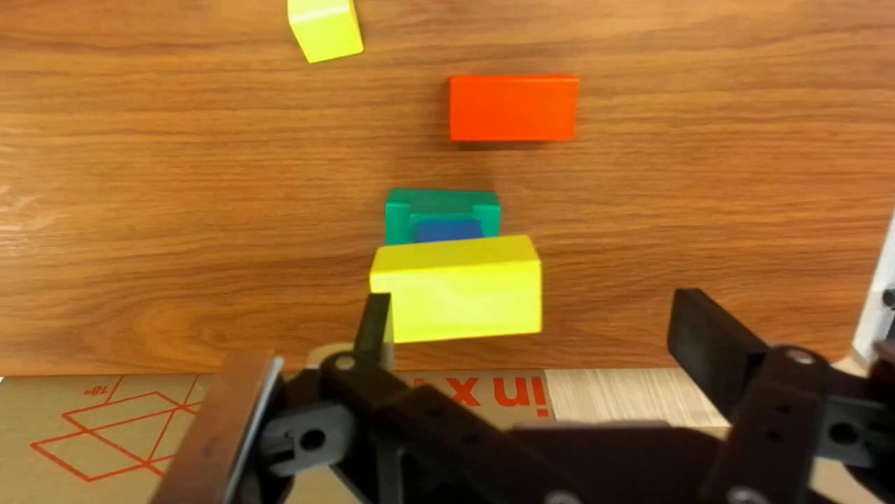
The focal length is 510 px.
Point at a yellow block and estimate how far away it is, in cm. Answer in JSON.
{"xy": [465, 295], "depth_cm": 18.2}
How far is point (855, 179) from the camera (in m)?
0.286
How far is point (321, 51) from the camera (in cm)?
25.6
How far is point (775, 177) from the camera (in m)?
0.286
